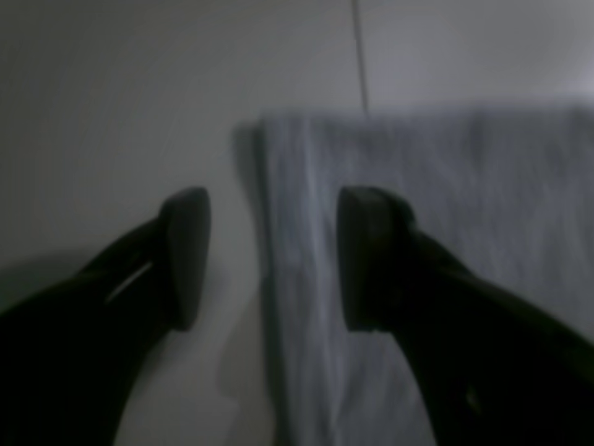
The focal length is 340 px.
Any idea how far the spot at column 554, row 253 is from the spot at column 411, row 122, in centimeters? Roughly 9.4 centimeters.
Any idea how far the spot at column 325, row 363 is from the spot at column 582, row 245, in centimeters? Roughly 13.9 centimeters.
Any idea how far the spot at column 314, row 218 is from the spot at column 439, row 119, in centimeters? Roughly 8.1 centimeters.
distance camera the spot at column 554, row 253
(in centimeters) It's roughly 16.7 centimeters from the lens.
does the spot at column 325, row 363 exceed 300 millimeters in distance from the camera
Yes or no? No.
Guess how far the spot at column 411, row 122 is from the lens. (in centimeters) It's 16.9 centimeters away.
